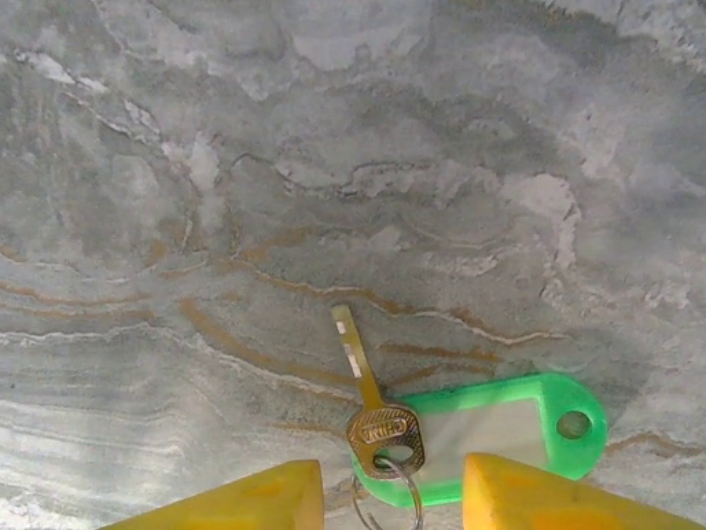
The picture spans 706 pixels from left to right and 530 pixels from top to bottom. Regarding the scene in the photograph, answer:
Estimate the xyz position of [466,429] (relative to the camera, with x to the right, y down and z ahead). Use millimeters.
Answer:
(22, 32, 102)

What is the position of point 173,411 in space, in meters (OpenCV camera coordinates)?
(-0.037, 0.030, 0.112)

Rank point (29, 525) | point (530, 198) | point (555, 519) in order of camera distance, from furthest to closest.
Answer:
1. point (29, 525)
2. point (530, 198)
3. point (555, 519)

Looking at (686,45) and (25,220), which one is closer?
(686,45)

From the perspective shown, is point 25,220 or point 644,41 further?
point 25,220

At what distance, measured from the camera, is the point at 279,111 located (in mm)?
96

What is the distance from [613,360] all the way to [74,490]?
11.6 centimetres

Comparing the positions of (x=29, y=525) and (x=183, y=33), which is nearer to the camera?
(x=183, y=33)

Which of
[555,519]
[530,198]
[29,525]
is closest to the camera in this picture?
[555,519]

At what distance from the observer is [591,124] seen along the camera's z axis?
88mm

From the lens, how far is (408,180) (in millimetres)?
95

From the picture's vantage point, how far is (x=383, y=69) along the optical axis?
91 mm

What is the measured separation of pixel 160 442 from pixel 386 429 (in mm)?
49

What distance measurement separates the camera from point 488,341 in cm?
9.8

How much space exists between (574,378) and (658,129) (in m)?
0.046

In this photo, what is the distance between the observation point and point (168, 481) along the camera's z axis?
115 millimetres

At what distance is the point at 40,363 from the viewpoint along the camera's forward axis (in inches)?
4.48

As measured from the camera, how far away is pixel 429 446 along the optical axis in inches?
4.10

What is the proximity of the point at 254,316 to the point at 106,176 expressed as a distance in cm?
3.8

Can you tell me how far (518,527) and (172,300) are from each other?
0.244 ft

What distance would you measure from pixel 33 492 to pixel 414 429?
0.286ft

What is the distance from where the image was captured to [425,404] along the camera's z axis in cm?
10.3

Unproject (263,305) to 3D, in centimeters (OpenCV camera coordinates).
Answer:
(-1.7, 0.8, 10.4)
